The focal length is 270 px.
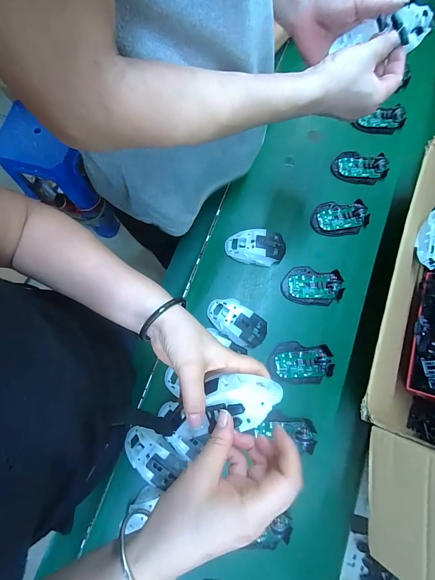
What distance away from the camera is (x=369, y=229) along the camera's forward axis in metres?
0.561

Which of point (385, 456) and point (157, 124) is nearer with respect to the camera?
point (157, 124)

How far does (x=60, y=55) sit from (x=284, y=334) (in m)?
0.483

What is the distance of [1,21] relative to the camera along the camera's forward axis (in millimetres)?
151

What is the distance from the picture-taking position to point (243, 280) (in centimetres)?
54.1

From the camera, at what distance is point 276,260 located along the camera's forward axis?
542 millimetres

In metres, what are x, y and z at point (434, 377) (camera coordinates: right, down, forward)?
(0.318, 0.128, 0.401)

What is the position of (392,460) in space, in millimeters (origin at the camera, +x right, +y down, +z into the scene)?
(224, 218, 348)

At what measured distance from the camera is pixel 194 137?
27.4cm

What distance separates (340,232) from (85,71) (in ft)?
1.664

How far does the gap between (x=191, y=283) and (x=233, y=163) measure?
0.234m

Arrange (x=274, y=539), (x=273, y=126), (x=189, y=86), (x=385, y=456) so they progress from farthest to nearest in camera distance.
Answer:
(x=273, y=126)
(x=274, y=539)
(x=385, y=456)
(x=189, y=86)

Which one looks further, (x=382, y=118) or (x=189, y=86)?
(x=382, y=118)

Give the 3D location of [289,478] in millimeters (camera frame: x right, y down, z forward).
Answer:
(53, 137, 198)

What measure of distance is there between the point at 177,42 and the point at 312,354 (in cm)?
47.8

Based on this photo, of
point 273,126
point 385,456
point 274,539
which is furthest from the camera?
point 273,126

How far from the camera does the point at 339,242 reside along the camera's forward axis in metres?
0.557

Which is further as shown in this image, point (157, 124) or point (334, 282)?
point (334, 282)

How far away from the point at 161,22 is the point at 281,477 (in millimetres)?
394

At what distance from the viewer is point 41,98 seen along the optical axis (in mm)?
200

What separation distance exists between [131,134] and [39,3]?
0.101 meters

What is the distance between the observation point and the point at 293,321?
53.0 cm

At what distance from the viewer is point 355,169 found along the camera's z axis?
0.589 metres
